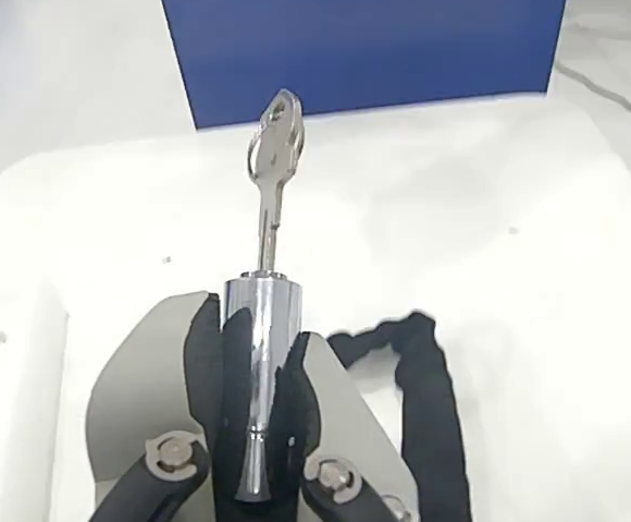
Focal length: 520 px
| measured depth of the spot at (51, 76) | 243.9 cm |
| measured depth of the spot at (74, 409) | 30.4 cm |
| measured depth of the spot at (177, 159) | 53.5 cm |
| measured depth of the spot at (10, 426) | 26.0 cm |
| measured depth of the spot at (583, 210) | 40.7 cm |
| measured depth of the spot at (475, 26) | 57.9 cm |
